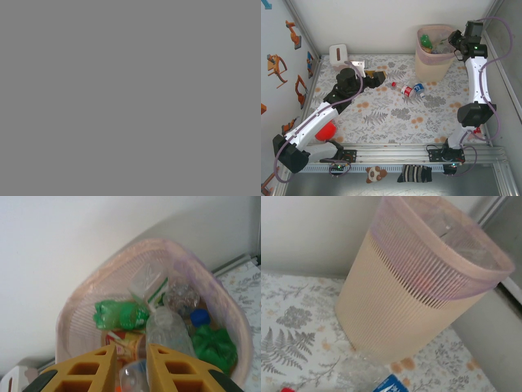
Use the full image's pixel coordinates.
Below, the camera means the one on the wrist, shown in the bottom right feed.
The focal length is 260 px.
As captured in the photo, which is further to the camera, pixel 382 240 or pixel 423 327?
pixel 423 327

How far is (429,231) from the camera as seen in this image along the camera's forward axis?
366 mm

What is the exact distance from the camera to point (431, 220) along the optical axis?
594mm

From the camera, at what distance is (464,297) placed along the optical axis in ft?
1.418

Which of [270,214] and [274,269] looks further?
[274,269]

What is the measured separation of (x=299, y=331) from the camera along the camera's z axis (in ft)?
1.652

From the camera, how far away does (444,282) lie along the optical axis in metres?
0.386

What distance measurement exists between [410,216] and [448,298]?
140 mm

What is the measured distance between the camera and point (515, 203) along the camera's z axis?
0.775 meters

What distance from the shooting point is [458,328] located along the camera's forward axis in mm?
942

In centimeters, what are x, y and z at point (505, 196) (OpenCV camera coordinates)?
(33.7, -28.8, 75.9)

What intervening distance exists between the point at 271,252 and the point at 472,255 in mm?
448

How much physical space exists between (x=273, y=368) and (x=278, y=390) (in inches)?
1.54

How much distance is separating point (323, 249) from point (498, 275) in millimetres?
427

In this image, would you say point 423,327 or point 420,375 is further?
point 420,375

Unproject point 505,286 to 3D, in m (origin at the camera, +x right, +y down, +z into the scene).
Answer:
(0.360, -0.024, 0.794)

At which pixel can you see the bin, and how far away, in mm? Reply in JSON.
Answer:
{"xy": [396, 300], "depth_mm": 433}

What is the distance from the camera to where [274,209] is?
529 mm
